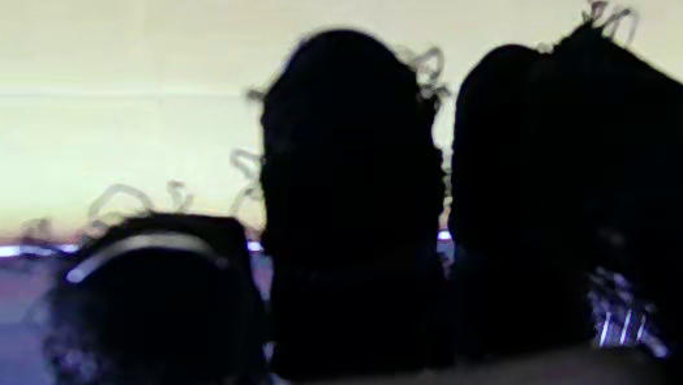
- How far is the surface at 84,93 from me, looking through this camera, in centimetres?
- 25.0 cm.
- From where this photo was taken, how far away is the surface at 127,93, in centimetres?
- 25.2 cm.
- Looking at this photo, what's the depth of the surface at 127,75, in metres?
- 0.248 m.
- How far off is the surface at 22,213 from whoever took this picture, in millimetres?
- 275 mm.
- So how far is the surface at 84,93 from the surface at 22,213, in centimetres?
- 5.5 cm.
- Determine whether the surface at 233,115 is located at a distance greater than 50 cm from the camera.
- No.
